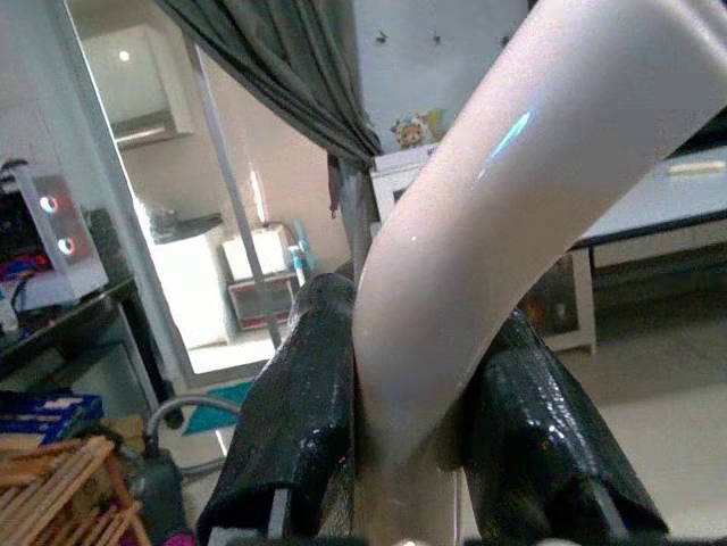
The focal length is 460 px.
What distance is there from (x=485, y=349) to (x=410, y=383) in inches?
0.44

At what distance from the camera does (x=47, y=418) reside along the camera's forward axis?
1111 mm

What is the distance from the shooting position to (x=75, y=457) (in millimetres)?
953

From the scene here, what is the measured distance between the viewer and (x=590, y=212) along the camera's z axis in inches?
2.41

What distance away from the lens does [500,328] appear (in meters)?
0.067

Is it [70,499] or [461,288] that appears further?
[70,499]

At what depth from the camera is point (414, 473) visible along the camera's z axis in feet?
0.230

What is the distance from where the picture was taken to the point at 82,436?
111.0cm

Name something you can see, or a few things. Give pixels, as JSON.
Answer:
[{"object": "dustpan handle", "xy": [490, 206]}]

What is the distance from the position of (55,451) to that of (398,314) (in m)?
1.179

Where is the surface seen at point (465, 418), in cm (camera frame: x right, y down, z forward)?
(1.5, 2.3, 6.8)

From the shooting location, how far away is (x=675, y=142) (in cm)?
7.0

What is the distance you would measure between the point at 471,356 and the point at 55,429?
1.310m

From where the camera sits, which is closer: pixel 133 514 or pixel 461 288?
pixel 461 288

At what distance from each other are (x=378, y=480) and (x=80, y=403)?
4.443 feet

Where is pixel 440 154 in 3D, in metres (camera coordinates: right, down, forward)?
(0.010, -0.015, 0.062)

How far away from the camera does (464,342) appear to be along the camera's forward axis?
6.0 centimetres

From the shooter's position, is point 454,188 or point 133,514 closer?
point 454,188
